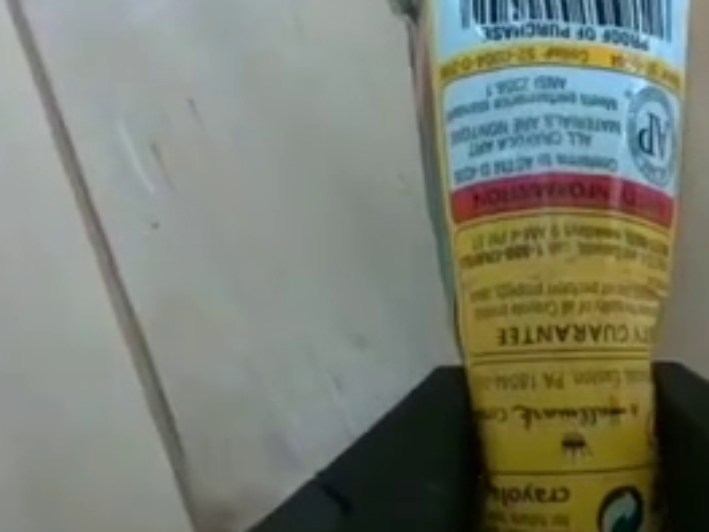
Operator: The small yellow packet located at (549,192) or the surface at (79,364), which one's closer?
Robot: The small yellow packet located at (549,192)
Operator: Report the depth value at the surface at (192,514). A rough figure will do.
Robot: Roughly 5 in
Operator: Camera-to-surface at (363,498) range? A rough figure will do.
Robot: Roughly 3 in
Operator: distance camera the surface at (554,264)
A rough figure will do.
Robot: Roughly 4 in
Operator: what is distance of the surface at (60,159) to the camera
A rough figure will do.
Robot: Roughly 5 in
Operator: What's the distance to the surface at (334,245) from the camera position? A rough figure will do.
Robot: Roughly 5 in
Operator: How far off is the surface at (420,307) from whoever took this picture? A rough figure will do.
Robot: Roughly 5 in
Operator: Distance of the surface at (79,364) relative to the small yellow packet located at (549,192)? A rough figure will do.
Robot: Roughly 3 in
